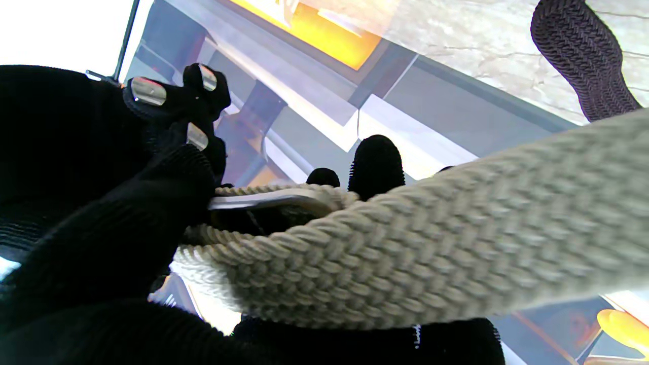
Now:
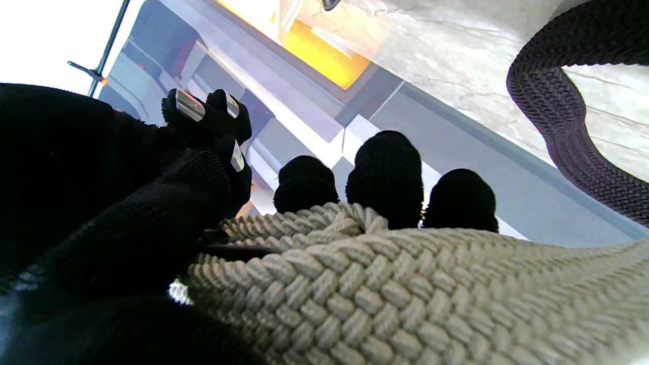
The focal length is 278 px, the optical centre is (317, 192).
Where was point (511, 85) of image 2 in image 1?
[536, 32]
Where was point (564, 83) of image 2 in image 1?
[595, 26]
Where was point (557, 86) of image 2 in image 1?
[589, 30]
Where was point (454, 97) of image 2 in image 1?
[472, 64]
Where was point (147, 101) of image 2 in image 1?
hidden
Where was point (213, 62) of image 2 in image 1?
[223, 56]
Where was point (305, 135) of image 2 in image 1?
[319, 120]
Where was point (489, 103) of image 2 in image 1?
[511, 65]
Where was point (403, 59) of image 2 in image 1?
[415, 29]
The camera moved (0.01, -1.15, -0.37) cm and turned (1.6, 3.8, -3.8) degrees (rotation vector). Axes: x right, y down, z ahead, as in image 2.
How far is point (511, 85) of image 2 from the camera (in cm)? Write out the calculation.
Match in image 1: (536, 32)
Lens distortion: small
Corrected for the turn = (536, 32) rotated by (-1.6, -3.8, 3.8) degrees = (514, 63)
Shift in y = 63 - 85 = -22 px
Pixels from centre = 63 - 192 = -129 px
Depth = (focal length * move down - pixels from centre * move ahead) / shift = (278 * (-1.15) - (-129) * (-0.37)) / (-22) = (-319.7 - 47.73) / (-22) = -367.43 / (-22) = 16.7 cm
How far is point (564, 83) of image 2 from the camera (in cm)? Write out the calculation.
Match in image 1: (595, 26)
Lens distortion: too large to triangulate
Estimated depth ≈ 17.2 cm
